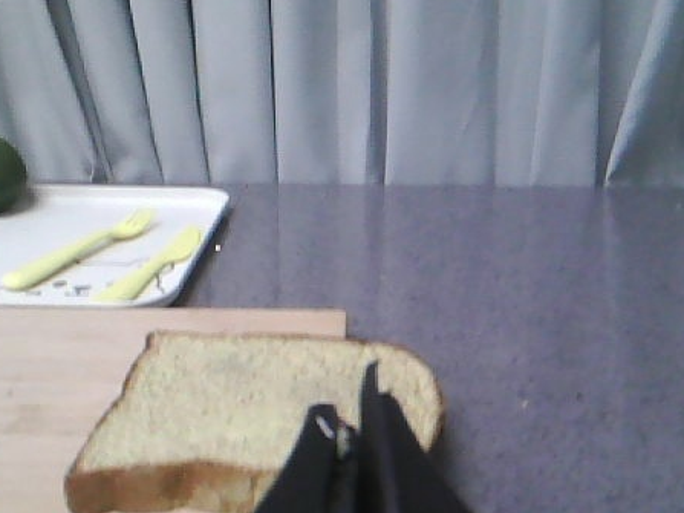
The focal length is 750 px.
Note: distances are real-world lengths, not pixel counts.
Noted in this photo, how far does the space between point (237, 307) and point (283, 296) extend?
0.112ft

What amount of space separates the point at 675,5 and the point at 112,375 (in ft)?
1.93

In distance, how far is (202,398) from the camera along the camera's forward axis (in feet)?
1.07

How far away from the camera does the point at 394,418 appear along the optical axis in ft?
0.34

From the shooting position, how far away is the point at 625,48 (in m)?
0.72

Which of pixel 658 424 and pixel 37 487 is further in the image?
pixel 658 424

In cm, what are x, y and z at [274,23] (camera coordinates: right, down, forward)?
(-6.5, -22.5, 72.9)

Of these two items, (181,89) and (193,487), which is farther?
(181,89)

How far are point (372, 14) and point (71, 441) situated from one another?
20.35 inches

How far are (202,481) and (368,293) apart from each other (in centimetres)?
25.3

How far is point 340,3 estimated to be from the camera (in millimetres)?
719

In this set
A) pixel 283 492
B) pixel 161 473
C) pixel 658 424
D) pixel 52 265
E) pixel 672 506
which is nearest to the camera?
pixel 283 492

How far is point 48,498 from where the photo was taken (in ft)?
0.96

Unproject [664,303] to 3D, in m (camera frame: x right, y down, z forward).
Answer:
(0.214, 0.031, 0.503)

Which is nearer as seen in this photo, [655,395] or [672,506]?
[672,506]

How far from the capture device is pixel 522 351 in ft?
1.44

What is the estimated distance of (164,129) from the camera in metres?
0.77

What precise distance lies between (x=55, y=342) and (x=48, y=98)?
0.42 metres

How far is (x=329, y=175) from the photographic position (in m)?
0.79

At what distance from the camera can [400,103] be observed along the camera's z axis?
73.7 centimetres

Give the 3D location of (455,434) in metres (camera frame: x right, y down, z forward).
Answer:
(0.054, 0.084, 0.359)

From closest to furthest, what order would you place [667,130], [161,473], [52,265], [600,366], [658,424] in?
1. [161,473]
2. [658,424]
3. [600,366]
4. [52,265]
5. [667,130]

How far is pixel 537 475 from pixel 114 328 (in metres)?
0.24
